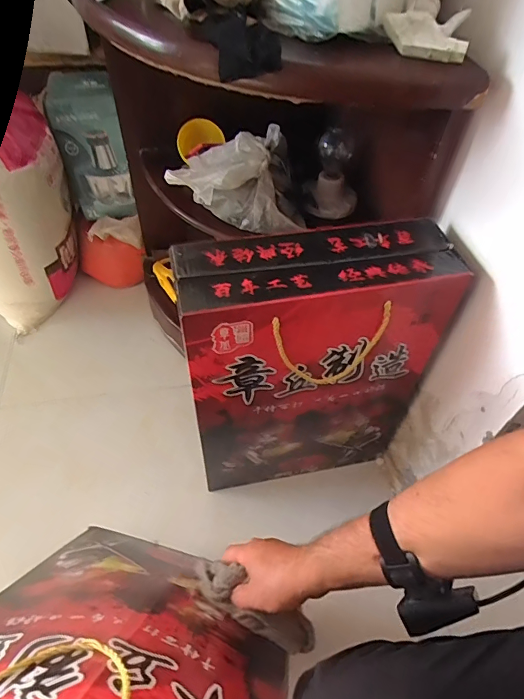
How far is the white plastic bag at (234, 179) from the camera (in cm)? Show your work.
Opposite edges: (164, 173), (280, 145)
Real size ≈ 19.5 cm
Size in the image = sqrt((280 - 164)^2 + (173 - 145)^2) = 119 px
Focal length ≈ 430 px
Distance from the camera = focal length * real size / size in the image = 430 * 19.5 / 119 = 70.5 cm
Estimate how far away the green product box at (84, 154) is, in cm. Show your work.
Opposite edges: (72, 72), (103, 218)
Real size ≈ 33.9 cm
Size in the image = sqrt((103 - 72)^2 + (218 - 72)^2) = 149 px
Distance from the camera = focal length * real size / size in the image = 430 * 33.9 / 149 = 97.8 cm
